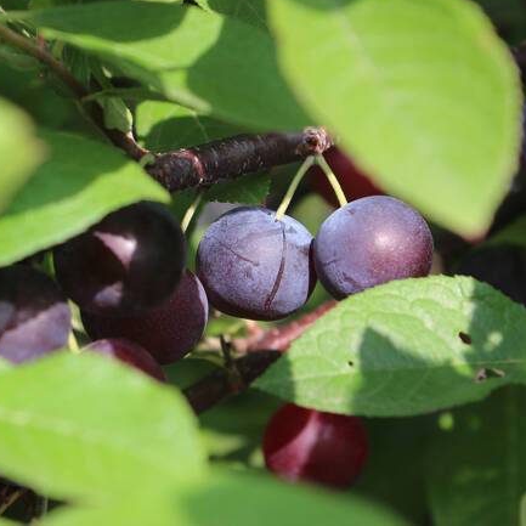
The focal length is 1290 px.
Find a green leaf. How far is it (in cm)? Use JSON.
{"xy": [185, 56], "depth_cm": 23.7}
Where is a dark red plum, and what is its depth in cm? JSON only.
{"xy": [124, 261], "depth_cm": 25.7}
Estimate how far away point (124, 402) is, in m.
0.21
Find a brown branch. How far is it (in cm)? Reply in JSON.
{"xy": [235, 158], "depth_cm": 30.6}
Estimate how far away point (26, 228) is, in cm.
22.5
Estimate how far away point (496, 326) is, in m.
0.27
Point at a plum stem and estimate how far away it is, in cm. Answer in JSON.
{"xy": [293, 187], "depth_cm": 31.9}
